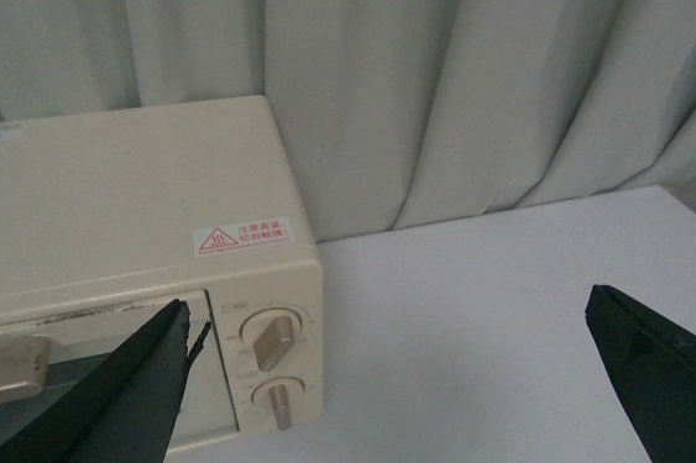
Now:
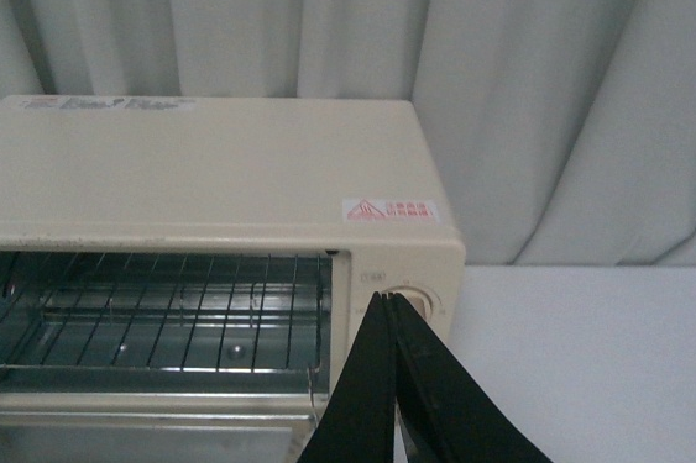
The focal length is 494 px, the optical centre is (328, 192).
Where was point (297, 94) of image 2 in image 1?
[140, 102]
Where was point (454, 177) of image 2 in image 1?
[321, 160]
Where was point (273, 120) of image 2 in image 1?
[115, 139]
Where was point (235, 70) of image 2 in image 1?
[62, 87]
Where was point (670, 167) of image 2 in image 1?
[515, 125]
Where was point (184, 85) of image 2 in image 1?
[4, 109]
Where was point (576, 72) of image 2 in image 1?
[421, 46]
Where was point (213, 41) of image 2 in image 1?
[27, 58]
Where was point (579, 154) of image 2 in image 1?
[434, 125]
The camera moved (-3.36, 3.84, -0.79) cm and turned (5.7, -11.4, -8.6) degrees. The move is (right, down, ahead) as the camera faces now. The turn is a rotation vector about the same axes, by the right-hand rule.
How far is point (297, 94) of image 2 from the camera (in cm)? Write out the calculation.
Same point in image 1: (140, 102)
Lens distortion: small
Corrected for the turn = (140, 102) rotated by (-5.7, 11.4, 8.6) degrees = (258, 137)
Parallax in y = 137 - 94 = 43 px
Pixels from centre = 137 - 192 = -55 px
Depth = (focal length · move down - pixels from centre · move ahead) / parallax = (494 · 3.84 - (-55) · (-0.79)) / 43 = (1896.96 - 43.45) / 43 = 1853.51 / 43 = 43.1 cm
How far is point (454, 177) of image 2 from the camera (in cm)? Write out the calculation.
Same point in image 1: (321, 160)
Lens distortion: small
Corrected for the turn = (321, 160) rotated by (-5.7, 11.4, 8.6) degrees = (421, 216)
Parallax in y = 216 - 177 = 39 px
Pixels from centre = 216 - 192 = 24 px
Depth = (focal length · move down - pixels from centre · move ahead) / parallax = (494 · 3.84 - 24 · (-0.79)) / 39 = (1896.96 - (-18.96)) / 39 = 1915.92 / 39 = 49.1 cm
